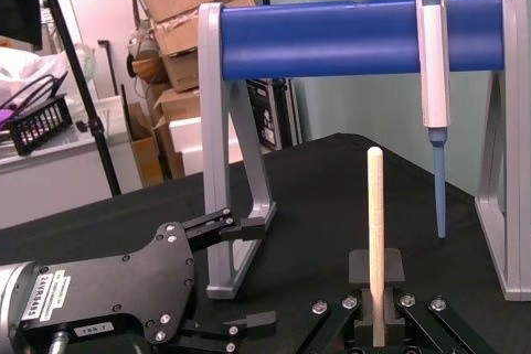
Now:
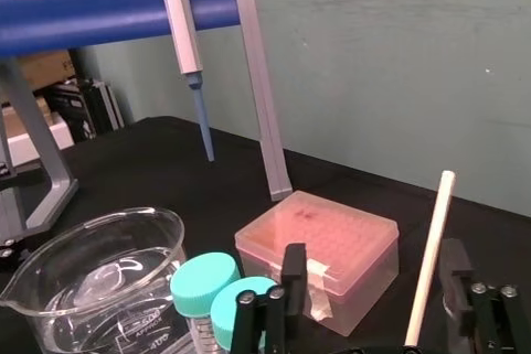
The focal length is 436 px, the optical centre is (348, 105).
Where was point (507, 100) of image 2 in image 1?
out of view
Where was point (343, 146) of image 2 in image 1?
out of view
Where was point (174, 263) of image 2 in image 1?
out of view
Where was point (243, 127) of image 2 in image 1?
[423, 149]
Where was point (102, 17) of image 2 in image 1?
[343, 44]
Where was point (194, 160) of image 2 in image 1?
[396, 204]
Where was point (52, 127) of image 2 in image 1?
hidden
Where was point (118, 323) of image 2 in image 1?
out of view
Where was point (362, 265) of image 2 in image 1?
out of view
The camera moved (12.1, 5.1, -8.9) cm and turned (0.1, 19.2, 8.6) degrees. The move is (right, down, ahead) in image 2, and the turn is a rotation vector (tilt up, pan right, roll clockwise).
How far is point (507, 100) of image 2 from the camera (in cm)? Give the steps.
Match in image 1: out of view, so can't triangulate
Estimated depth ≈ 70.2 cm
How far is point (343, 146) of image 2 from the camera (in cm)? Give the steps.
Match in image 1: out of view, so can't triangulate
Estimated depth ≈ 97.8 cm
